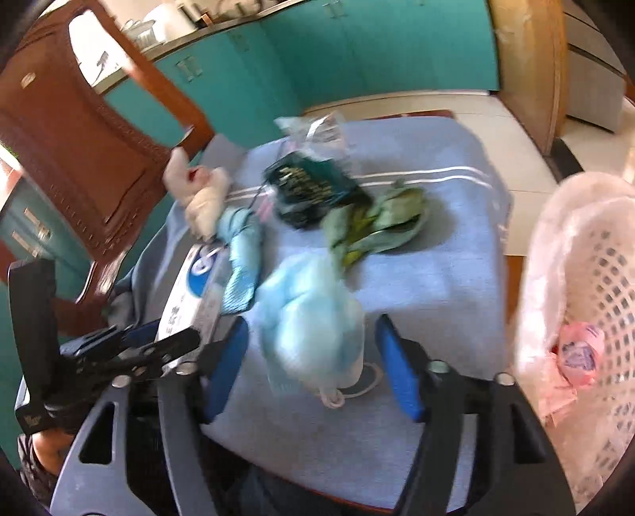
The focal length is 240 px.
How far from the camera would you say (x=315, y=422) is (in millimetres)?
130

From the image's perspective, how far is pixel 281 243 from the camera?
9.18 inches

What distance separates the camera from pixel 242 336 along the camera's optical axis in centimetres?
11.2

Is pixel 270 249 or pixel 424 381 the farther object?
pixel 270 249

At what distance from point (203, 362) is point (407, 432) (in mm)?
116

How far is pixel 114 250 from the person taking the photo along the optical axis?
24.1 centimetres

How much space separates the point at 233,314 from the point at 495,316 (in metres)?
0.205

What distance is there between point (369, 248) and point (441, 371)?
0.118m

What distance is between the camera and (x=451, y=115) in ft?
0.835

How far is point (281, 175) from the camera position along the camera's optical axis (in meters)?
0.197

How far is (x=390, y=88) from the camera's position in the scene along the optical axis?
1154mm

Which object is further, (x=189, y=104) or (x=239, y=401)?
(x=189, y=104)

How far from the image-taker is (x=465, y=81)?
0.931m

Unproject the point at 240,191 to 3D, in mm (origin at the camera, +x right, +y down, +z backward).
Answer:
(-105, -93, -326)

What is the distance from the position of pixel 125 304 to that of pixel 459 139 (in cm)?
44.9

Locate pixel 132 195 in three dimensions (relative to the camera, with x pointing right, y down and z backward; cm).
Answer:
(-25.7, -8.8, -26.6)

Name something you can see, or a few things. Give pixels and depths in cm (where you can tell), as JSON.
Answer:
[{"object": "white plastic basket", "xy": [587, 286]}, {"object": "light blue face mask", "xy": [314, 318], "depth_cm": 10.6}]

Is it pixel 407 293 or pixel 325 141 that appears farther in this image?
pixel 325 141
